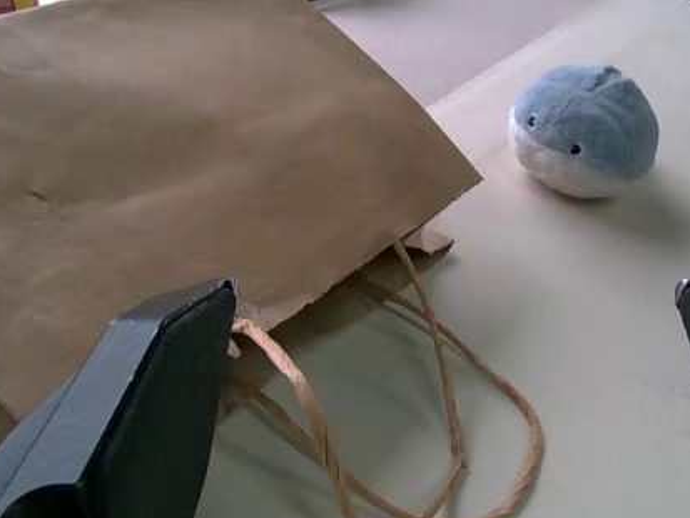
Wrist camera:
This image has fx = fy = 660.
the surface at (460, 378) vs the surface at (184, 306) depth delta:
0.183 m.
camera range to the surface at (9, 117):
0.223 m.
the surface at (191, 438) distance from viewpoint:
0.084 m.
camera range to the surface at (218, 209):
0.233 m.
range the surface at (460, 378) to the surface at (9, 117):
0.188 m.
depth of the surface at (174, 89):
0.252 m.
